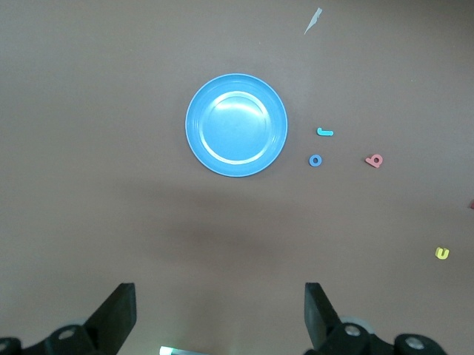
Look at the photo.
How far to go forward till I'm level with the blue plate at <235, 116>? 41.9 centimeters in the pointing direction.
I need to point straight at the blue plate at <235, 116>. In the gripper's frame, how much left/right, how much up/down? Shift 0.3 centimeters right and 15.3 centimeters up.
